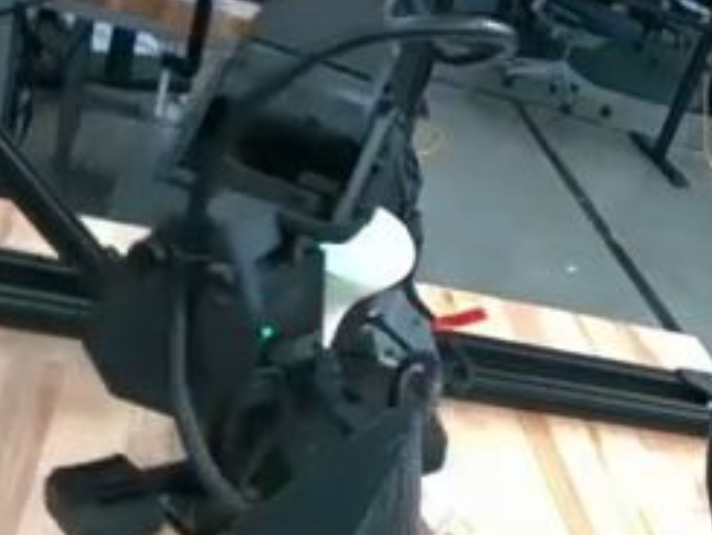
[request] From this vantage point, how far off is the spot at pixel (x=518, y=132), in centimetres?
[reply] 452.0 cm
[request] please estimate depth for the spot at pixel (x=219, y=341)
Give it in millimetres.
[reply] 354 mm
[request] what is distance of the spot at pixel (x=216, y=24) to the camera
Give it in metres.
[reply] 1.543 m
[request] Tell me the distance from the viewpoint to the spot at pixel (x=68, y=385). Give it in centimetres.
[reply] 63.0 cm
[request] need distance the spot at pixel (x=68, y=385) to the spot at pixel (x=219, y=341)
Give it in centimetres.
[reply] 30.9 cm
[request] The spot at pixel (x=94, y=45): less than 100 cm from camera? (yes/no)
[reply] no
